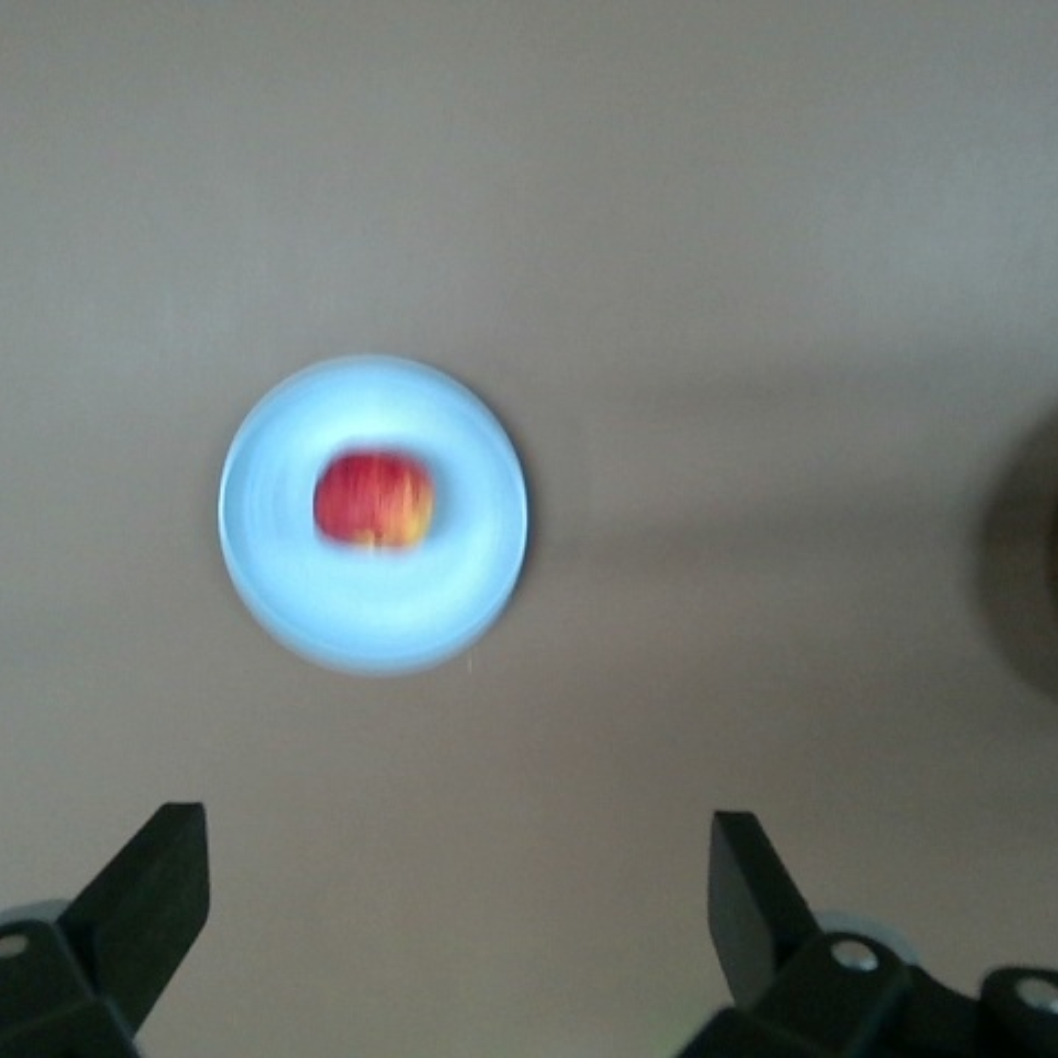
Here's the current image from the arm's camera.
**Check whether the width of the apple seen at (371, 501) is under 3 cm.**
no

**Do you know how wide the blue plate seen at (353, 607) is?**
19.8 cm

**Who's closer to the camera, the blue plate seen at (353, 607) or the apple seen at (371, 501)?**
the apple

